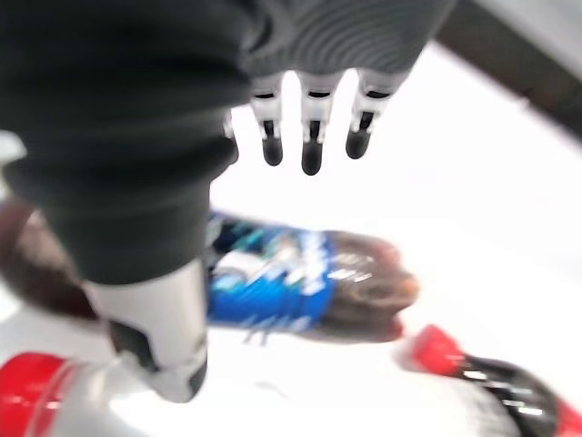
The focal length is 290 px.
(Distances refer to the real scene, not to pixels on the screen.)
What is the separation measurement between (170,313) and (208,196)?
0.036 metres

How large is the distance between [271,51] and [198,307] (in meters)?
0.082

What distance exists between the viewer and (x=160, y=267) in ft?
0.247

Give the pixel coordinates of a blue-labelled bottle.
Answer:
(300, 281)

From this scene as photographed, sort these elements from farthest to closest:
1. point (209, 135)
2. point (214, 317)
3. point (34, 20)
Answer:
1. point (214, 317)
2. point (209, 135)
3. point (34, 20)

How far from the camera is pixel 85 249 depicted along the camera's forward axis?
8.2cm

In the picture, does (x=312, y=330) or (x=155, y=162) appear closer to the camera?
(x=155, y=162)

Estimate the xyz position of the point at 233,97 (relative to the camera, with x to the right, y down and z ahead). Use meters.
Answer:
(-0.010, -0.031, 0.066)

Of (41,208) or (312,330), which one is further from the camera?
(312,330)

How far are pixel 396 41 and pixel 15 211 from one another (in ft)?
0.553

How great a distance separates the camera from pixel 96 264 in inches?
3.17

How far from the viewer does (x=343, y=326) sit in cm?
14.4

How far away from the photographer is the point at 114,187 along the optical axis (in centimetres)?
6.0

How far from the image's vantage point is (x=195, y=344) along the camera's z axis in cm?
11.0

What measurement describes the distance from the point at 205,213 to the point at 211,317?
72 millimetres

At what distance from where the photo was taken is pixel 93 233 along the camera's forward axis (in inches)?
3.11

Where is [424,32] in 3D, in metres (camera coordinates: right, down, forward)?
(0.043, -0.058, 0.083)

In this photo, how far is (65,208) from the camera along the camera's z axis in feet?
0.254
